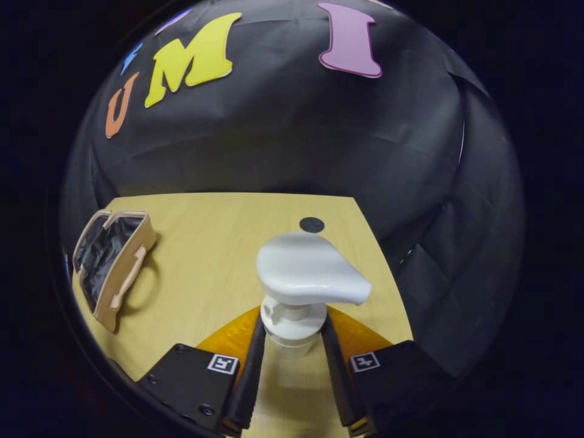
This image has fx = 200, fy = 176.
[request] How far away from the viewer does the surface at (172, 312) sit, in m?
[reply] 0.216 meters
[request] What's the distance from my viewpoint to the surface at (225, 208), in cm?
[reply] 46.8 centimeters
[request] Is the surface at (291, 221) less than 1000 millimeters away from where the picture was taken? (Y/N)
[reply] Y
